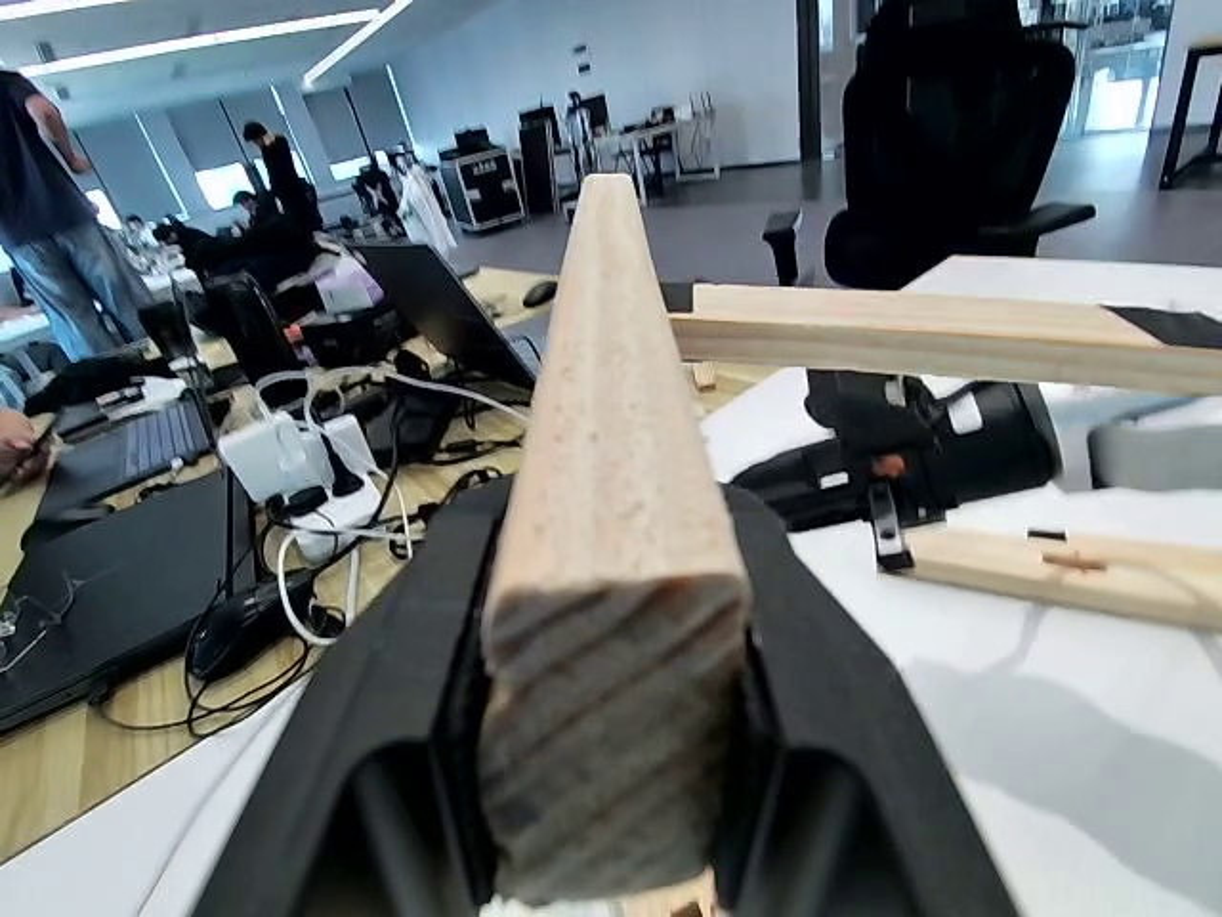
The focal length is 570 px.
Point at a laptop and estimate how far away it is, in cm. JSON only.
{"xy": [128, 619], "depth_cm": 54.4}
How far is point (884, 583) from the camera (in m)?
0.42
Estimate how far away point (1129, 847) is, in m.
0.26
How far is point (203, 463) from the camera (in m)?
0.91
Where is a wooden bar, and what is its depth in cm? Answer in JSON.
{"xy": [617, 591], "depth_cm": 5.7}
